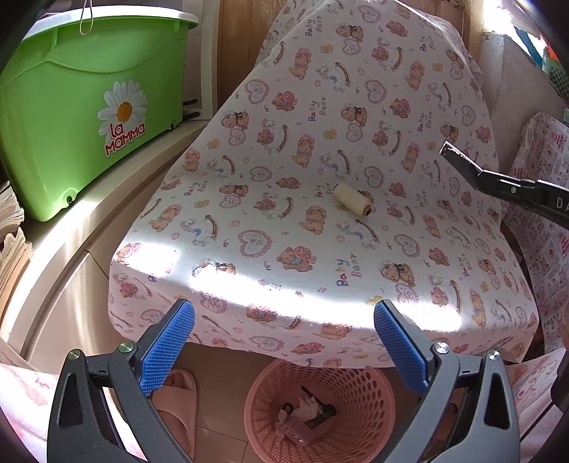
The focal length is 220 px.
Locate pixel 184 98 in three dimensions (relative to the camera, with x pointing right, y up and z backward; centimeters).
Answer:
(-24.4, 34.5, -42.3)

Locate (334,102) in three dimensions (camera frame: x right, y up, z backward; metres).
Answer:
(0.071, 0.186, -0.253)

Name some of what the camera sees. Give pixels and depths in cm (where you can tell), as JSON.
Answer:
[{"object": "pink basket", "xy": [373, 410], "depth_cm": 28.2}, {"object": "bear-print cover", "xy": [285, 142], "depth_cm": 29.3}, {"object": "thread spool", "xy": [352, 199]}]

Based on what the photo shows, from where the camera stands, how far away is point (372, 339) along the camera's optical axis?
6.13 inches

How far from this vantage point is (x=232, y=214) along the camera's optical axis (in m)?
0.235

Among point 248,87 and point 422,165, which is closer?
point 248,87

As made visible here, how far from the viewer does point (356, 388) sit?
0.347 meters

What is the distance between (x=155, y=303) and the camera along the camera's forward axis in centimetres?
22.8

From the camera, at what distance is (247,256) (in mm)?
194

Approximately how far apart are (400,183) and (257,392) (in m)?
0.395

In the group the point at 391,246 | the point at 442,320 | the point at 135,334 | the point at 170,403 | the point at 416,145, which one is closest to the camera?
the point at 442,320

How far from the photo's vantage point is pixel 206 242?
0.201 meters

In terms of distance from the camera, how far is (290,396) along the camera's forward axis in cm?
42.7

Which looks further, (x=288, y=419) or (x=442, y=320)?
(x=288, y=419)

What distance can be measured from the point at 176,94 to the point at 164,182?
0.232 meters

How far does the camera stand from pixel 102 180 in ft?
0.805

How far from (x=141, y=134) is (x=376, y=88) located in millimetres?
392

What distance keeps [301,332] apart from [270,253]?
7.5cm
